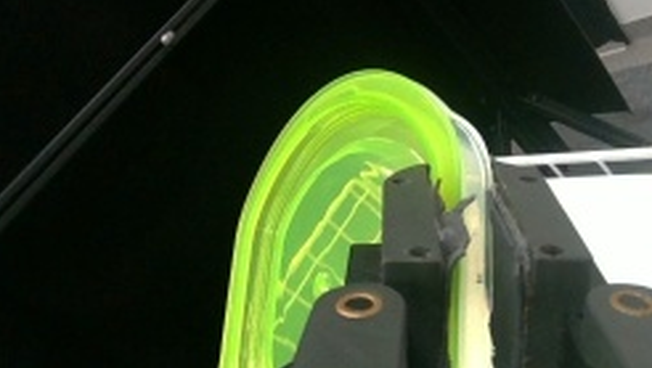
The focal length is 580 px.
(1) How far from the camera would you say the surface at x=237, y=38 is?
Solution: 1166 mm
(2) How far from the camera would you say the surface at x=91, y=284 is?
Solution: 1073 mm
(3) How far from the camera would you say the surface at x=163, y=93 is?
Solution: 1111 mm
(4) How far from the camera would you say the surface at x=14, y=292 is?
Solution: 1019 mm
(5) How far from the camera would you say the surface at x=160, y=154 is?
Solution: 1116 mm
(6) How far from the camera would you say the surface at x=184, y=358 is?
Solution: 1146 mm
